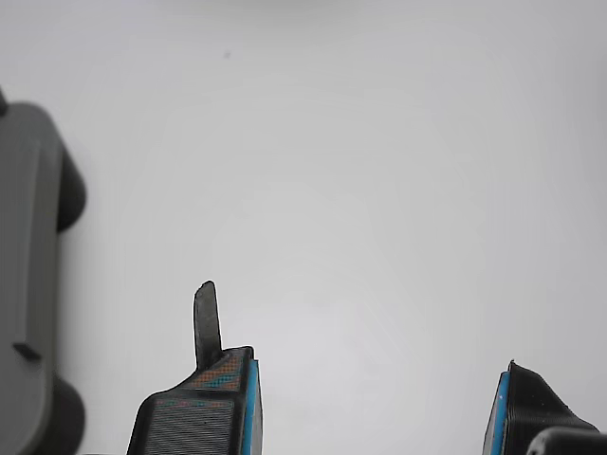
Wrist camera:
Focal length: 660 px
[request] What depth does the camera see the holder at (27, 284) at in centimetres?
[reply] 22.2 cm
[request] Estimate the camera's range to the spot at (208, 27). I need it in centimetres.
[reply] 36.6 cm
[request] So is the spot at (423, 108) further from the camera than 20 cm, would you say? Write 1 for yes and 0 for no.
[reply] 1
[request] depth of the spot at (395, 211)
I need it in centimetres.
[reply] 31.4 cm
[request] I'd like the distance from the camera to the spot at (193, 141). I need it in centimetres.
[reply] 33.1 cm
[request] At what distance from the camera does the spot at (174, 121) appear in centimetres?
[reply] 33.7 cm
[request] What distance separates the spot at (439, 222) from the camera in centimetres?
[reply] 31.2 cm
